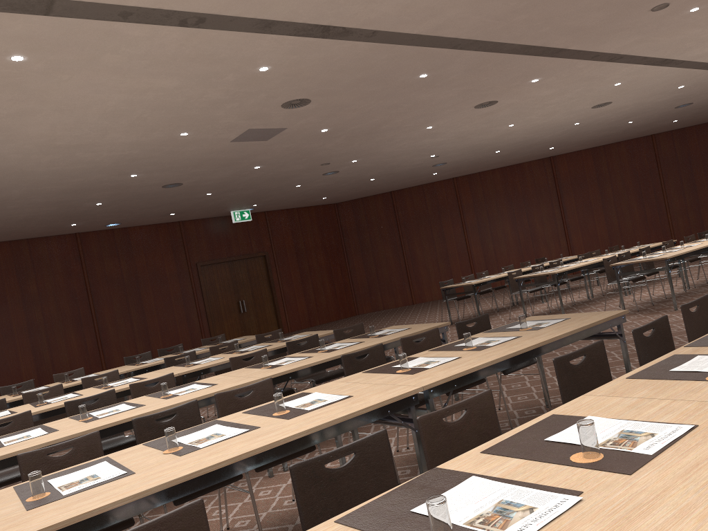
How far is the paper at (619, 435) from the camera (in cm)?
211.9
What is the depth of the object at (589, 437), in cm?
196.2
